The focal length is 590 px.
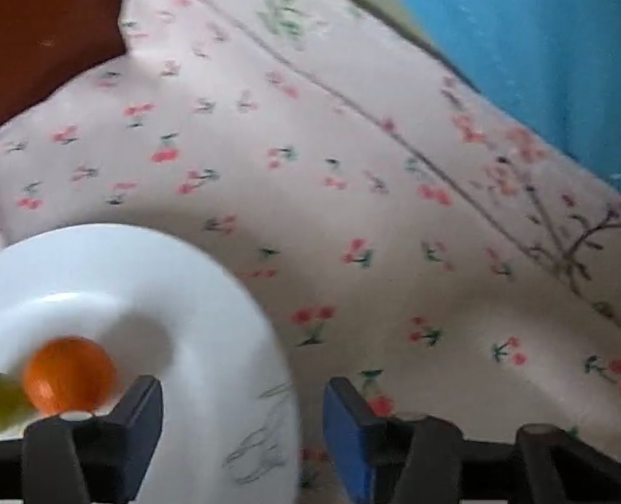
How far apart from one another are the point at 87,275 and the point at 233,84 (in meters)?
0.111

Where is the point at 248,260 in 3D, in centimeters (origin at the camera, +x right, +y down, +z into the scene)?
(-2.5, 0.3, 23.5)

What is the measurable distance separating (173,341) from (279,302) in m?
0.042

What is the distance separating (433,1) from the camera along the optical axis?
0.120m

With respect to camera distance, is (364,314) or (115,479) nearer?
(115,479)

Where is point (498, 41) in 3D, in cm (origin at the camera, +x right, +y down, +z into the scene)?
(4.0, -4.3, 11.4)

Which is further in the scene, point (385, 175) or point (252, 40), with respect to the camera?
point (252, 40)

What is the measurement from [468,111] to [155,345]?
0.457 ft

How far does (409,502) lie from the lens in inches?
2.80

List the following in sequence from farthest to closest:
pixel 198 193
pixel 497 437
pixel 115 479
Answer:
pixel 198 193, pixel 497 437, pixel 115 479

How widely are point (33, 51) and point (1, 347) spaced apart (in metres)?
0.175

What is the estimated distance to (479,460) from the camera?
89mm

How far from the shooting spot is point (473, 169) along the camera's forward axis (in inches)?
6.14

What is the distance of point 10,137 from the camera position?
0.307 m

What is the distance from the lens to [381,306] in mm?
211

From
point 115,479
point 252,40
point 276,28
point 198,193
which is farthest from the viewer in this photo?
point 198,193

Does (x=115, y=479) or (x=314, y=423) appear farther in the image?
(x=314, y=423)

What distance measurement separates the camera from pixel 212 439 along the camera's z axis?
0.187 m

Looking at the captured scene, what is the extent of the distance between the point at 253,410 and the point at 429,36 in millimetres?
123

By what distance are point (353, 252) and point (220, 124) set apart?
0.328 ft

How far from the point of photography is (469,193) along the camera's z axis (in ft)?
0.547

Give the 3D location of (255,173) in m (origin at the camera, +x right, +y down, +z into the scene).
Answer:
(-0.024, -0.035, 0.258)

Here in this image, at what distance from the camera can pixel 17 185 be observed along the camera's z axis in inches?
11.41
